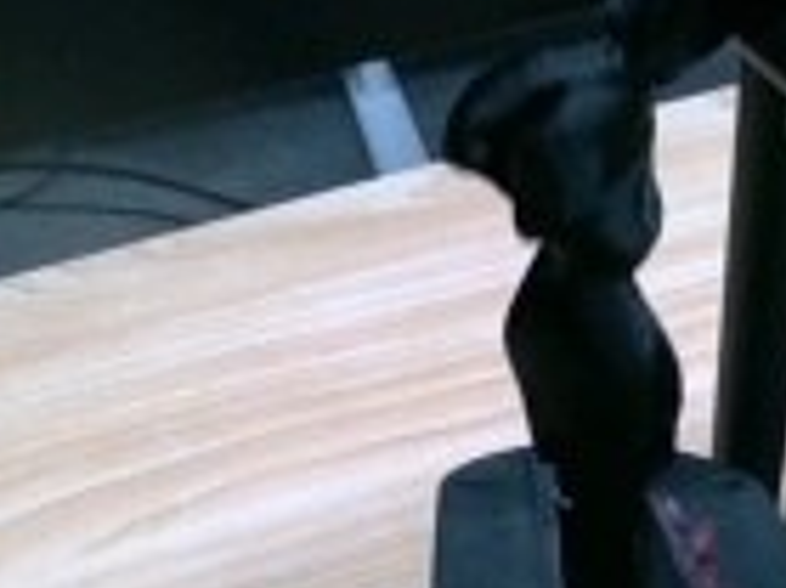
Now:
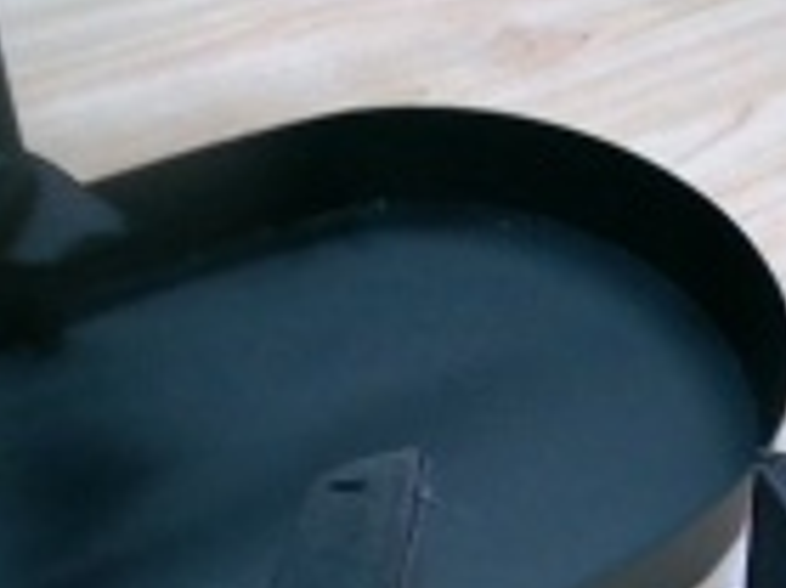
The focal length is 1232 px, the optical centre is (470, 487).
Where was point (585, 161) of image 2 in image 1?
out of view
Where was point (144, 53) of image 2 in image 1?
hidden
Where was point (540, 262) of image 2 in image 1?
out of view
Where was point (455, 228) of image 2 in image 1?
out of view
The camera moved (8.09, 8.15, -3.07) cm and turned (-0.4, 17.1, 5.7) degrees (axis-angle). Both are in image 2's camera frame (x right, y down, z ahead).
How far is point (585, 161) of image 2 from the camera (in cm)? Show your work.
In image 1: out of view, so can't triangulate
Estimated depth ≈ 31.8 cm
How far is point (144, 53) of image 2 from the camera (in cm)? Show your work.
In image 1: hidden, so can't triangulate
Estimated depth ≈ 38.9 cm
